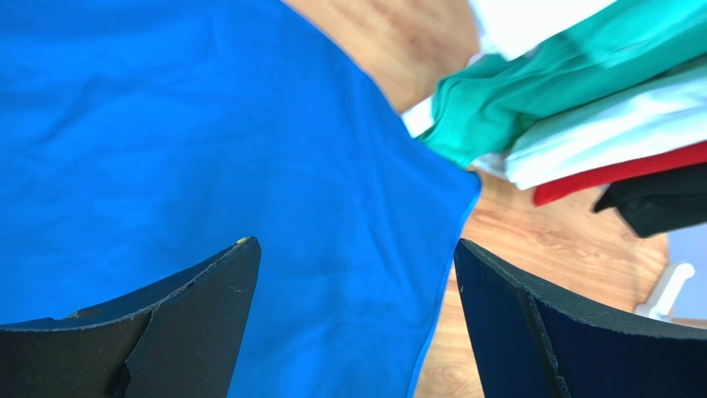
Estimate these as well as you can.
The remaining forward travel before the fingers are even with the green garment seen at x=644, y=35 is 13.7cm.
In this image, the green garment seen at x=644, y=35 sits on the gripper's right.
